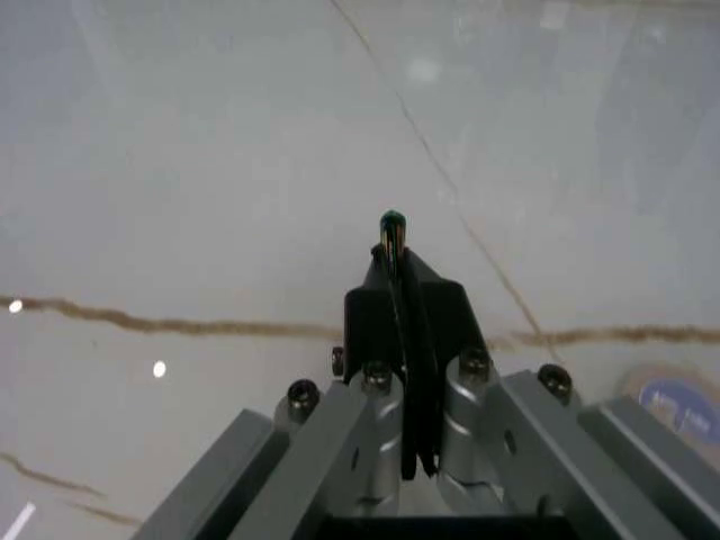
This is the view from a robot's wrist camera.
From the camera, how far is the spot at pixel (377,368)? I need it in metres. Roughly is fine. 0.09 m
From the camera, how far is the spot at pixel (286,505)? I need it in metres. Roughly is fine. 0.06 m
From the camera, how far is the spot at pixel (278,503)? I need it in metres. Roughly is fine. 0.06 m
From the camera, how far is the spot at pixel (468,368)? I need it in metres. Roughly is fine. 0.09 m
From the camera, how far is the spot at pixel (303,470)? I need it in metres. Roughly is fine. 0.06 m
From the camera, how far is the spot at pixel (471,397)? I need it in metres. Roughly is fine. 0.08 m
